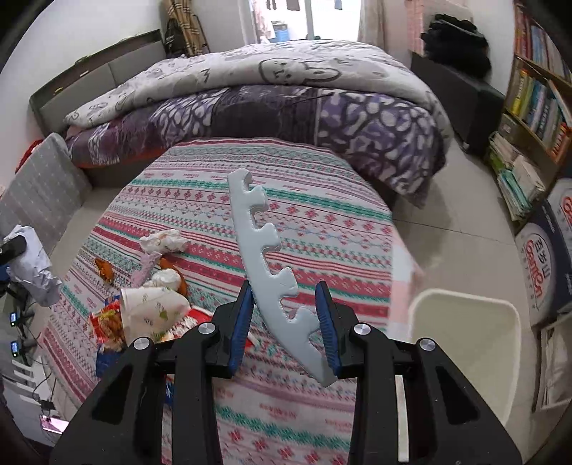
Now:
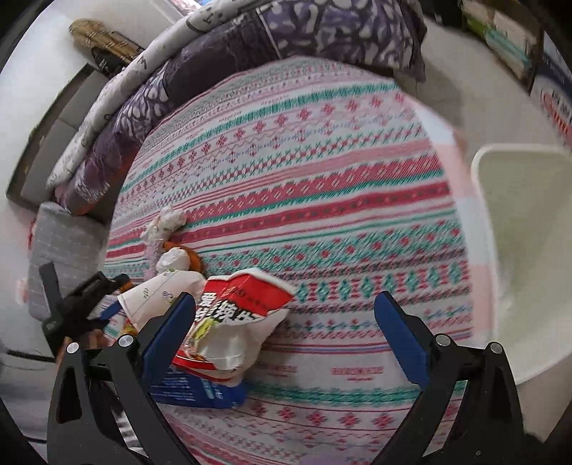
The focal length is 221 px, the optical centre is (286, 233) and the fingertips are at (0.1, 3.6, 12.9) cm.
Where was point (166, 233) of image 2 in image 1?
[165, 250]
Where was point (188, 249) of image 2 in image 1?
[181, 275]
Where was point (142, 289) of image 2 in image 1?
[142, 293]
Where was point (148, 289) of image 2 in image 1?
[148, 296]
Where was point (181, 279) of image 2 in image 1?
[173, 299]
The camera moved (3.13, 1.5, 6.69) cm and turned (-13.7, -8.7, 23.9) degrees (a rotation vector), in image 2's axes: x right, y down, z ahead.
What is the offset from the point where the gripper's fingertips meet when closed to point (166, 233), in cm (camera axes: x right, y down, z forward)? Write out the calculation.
In image 1: (165, 250)
Lens distortion: large, but it mostly cancels out here
Corrected for the turn = (165, 250) rotated by (13.7, 8.7, -23.9) degrees = (211, 237)
Parallax in x = 211 − 166 = 45 px
Pixels from centre = 211 − 286 = -75 px
Depth = (focal length × move right − pixels from centre × move ahead) ÷ parallax = (221 × 3.13 − (-75) × 6.69) ÷ 45 = (691.73 − (-501.75)) ÷ 45 = 1193.48 ÷ 45 = 26.5 cm
Right of the camera ≈ -16.0 cm
Down from the camera ≈ -0.1 cm
Offset = (right, down, depth) − fingertips = (-16.0, -0.1, 26.5) − (0.1, 3.6, 12.9) = (-16.1, -3.7, 13.6) cm
Is that point where the fingertips would close? no
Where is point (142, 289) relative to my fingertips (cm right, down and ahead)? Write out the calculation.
In image 1: (142, 293)
Lens distortion: too large to triangulate
Depth by eye ≈ 15.1 cm
Right of the camera ≈ -11.9 cm
Down from the camera ≈ 4.7 cm
Offset = (right, down, depth) − fingertips = (-11.9, 4.7, 15.1) − (0.1, 3.6, 12.9) = (-12.0, 1.1, 2.2) cm
Is that point where the fingertips would close? no
